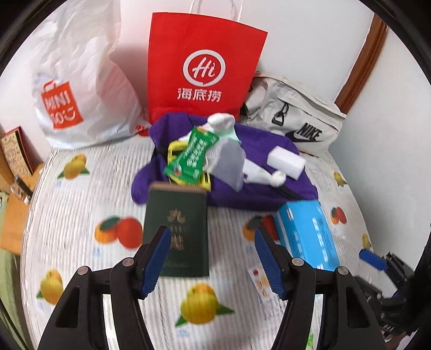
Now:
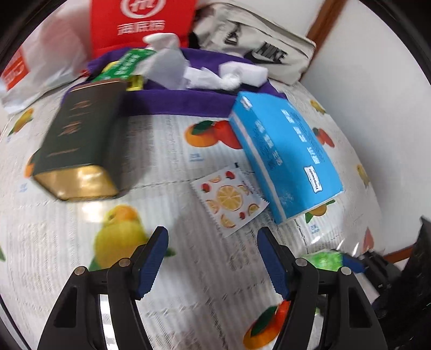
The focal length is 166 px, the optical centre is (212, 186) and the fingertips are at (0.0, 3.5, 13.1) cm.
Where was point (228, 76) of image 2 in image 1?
[276, 174]
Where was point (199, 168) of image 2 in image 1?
[252, 258]
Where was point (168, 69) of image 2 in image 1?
[231, 168]
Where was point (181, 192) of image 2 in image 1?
[240, 274]
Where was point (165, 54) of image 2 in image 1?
[228, 147]
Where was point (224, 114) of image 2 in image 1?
[270, 210]
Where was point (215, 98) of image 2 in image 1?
[267, 201]
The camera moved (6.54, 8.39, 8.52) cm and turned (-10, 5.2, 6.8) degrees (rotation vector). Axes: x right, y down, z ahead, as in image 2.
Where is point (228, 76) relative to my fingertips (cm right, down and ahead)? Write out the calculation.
Match in image 1: (276, 174)
Lens distortion: too large to triangulate
Depth by eye: about 21.8 cm
Right of the camera: about 2.5 cm
Down from the camera: about -17.5 cm
Offset = (right, down, depth) - fingertips = (2.5, -17.5, 21.8) - (0.0, 3.5, 13.1) = (2.5, -21.0, 8.7) cm
Between the fingers? no
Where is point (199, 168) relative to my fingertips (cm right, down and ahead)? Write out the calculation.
Match in image 1: (252, 258)
Lens distortion: too large to triangulate
Depth by eye: about 18.0 cm
Right of the camera = (x - centre x) * depth / focal length = (199 - 212) * 18.0 / 166 = -1.4 cm
Down from the camera = (y - centre y) * depth / focal length = (168 - 186) * 18.0 / 166 = -2.0 cm
Offset = (right, down, depth) - fingertips = (-1.4, -2.0, 18.0) - (0.0, 3.5, 13.1) = (-1.4, -5.5, 4.9) cm
Between the fingers? no
